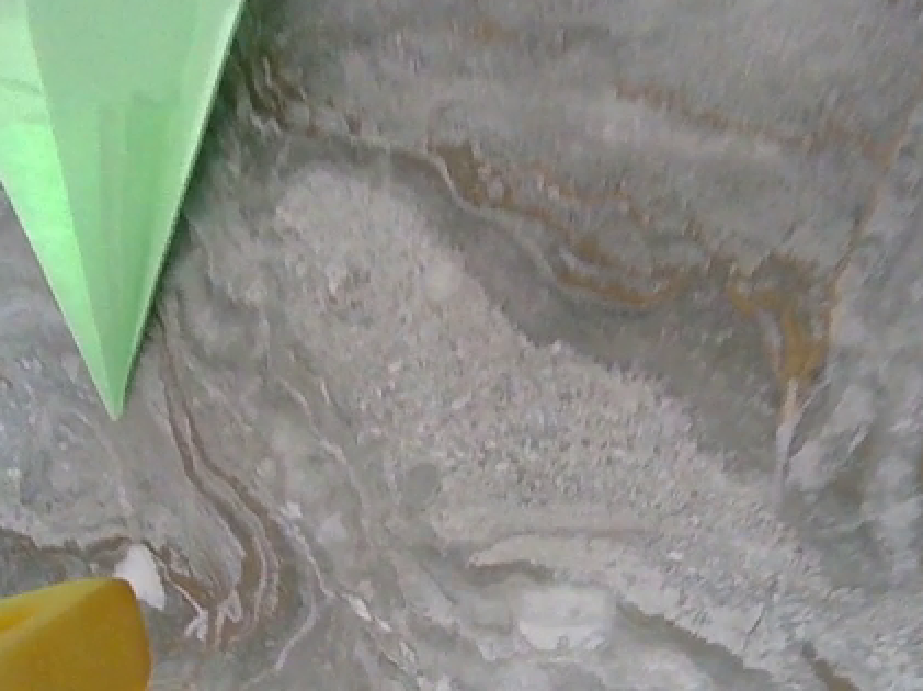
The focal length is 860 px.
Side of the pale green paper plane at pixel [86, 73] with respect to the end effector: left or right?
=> left
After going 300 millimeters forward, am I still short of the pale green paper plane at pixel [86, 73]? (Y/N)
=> N
